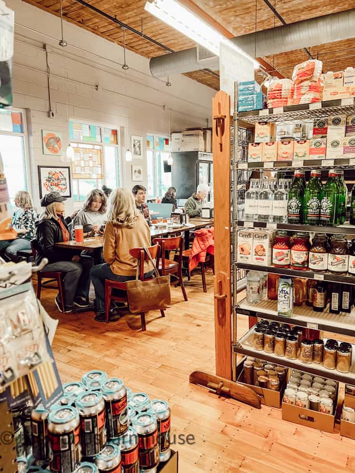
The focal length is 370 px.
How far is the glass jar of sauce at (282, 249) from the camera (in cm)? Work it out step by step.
Edges: (281, 231), (280, 267)
True span ~ 24.1 cm
Span in the image = sqrt((281 - 280)**2 + (267 - 231)**2) = 36 px
Distance = focal length * true span / span in the image = 370 * 24.1 / 36 = 247.7 cm
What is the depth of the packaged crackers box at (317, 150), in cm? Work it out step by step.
Edges: (317, 138), (317, 159)
True span ~ 12.8 cm
Span in the image = 159 - 138 = 21 px
Distance = focal length * true span / span in the image = 370 * 12.8 / 21 = 225.5 cm
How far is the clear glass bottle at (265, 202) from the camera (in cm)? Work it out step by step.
Edges: (266, 178), (264, 221)
True span ~ 28.7 cm
Span in the image = sqrt((266 - 264)**2 + (221 - 178)**2) = 43 px
Distance = focal length * true span / span in the image = 370 * 28.7 / 43 = 247.0 cm
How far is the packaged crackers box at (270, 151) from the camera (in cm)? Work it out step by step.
Edges: (269, 142), (269, 161)
True span ~ 13.0 cm
Span in the image = 161 - 142 = 19 px
Distance = focal length * true span / span in the image = 370 * 13.0 / 19 = 253.2 cm
